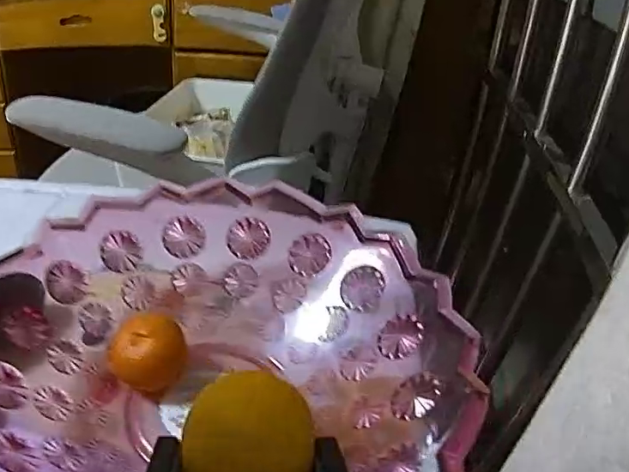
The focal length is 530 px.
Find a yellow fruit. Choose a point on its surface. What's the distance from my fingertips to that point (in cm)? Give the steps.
Where the fingertips would meet: at (248, 458), depth ≈ 12.9 cm
Yellow fruit: at (250, 427), depth ≈ 10.7 cm
Forward = object depth − fingertip depth = 10.7 − 12.9 = -2.2 cm
Right of the fingertips ≈ 0.0 cm
Down from the fingertips ≈ -1.3 cm
Distance = √(forward² + right² + down²) = √((-2.2)² + 0.0² + (-1.3)²) = 2.6 cm
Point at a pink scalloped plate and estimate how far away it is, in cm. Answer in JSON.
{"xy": [287, 284], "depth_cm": 34.4}
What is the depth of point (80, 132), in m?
0.534
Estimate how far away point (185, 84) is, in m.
0.938
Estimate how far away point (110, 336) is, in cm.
32.3
